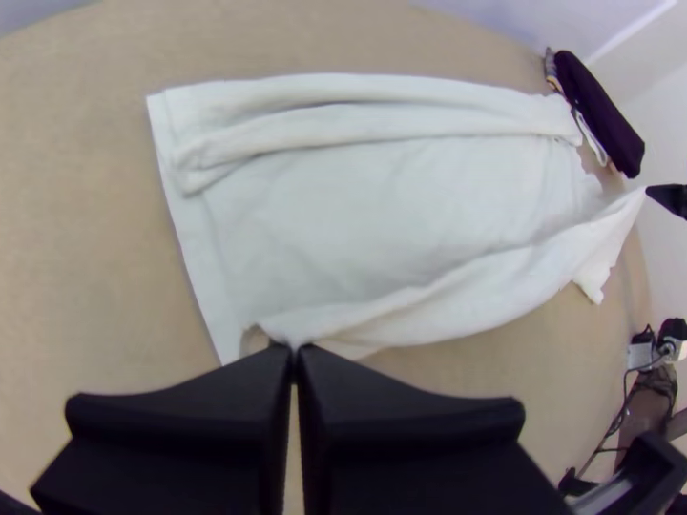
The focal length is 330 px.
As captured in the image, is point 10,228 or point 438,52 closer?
point 10,228

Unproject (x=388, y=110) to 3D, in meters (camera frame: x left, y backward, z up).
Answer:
(-0.046, -0.282, 0.136)

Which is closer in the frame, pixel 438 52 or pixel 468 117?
pixel 468 117

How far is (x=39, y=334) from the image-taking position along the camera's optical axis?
14.4 centimetres

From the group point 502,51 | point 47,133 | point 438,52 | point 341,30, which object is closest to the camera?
point 47,133

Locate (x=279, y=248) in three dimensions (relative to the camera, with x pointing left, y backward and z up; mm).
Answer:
(44, -224, 6)

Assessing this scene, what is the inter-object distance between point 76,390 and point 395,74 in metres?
0.405

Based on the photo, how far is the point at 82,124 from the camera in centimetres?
18.1

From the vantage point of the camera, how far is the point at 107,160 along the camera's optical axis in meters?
0.186

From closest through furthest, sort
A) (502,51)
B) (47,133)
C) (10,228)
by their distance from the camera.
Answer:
(10,228), (47,133), (502,51)

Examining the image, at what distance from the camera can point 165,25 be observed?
227 mm

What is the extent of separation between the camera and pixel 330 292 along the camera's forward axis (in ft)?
0.760

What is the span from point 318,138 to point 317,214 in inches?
2.48

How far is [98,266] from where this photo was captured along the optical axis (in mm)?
172

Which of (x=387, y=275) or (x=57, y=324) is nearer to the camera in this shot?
(x=57, y=324)

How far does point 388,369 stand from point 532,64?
67.8 centimetres

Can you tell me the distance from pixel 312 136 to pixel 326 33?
156 mm

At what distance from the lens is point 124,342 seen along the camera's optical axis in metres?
0.170

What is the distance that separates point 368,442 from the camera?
0.039m

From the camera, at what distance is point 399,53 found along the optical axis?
1.090 ft

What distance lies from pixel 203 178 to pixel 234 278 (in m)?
0.076

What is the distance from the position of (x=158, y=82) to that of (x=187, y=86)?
3.6cm

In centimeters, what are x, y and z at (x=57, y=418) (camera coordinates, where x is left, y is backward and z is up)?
(18.5, -13.6, -10.9)
